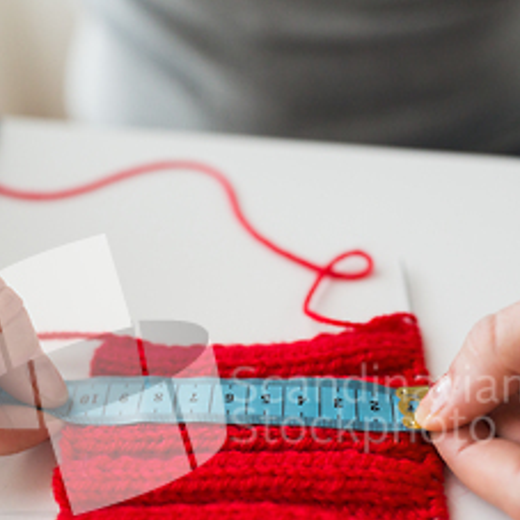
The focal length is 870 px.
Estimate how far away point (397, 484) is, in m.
0.234
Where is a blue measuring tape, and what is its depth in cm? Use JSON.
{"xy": [145, 390], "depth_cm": 24.9}
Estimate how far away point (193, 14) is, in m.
0.335
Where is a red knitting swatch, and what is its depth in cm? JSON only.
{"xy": [269, 489], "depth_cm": 23.6}
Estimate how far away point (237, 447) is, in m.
0.243
